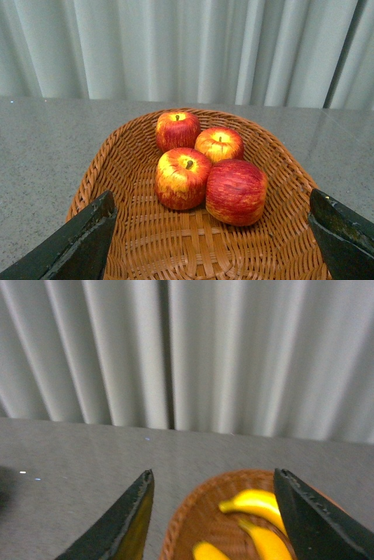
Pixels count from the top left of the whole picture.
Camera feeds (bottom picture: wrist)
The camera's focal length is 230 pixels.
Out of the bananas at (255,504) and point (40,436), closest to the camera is the bananas at (255,504).
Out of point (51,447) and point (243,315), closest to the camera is point (243,315).
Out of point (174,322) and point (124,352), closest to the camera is point (174,322).
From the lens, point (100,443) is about 571 mm away.
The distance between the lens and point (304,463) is 500 mm.
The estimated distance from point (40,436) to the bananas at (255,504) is 548 mm.
